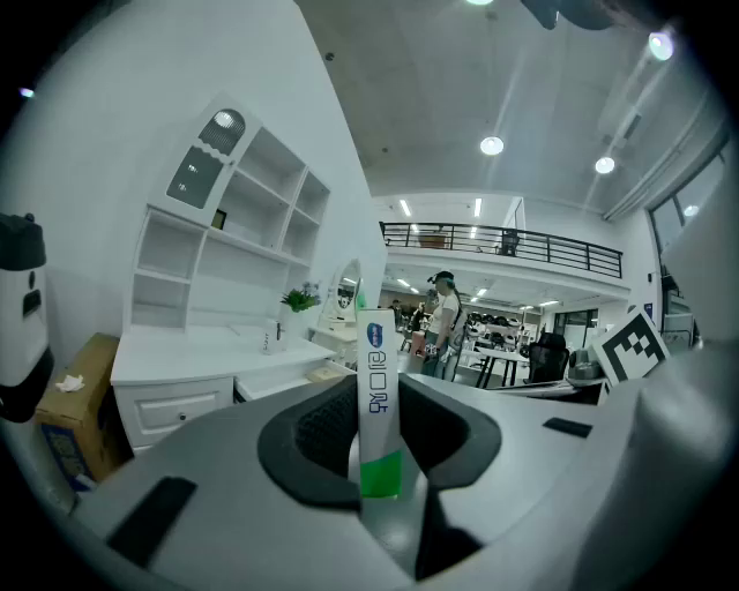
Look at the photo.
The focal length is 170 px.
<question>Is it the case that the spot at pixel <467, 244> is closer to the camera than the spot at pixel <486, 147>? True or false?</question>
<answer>false</answer>
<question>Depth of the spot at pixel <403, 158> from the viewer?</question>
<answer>4.11 metres</answer>
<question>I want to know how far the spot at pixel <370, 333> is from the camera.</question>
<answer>0.10 metres</answer>
